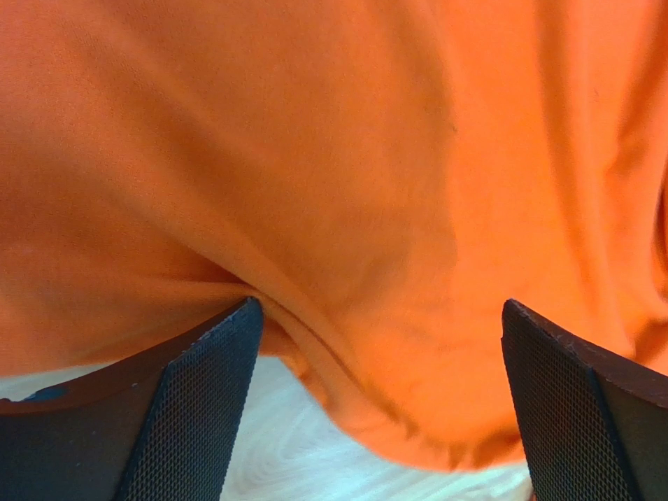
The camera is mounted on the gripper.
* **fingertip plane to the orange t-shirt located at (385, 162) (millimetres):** 41
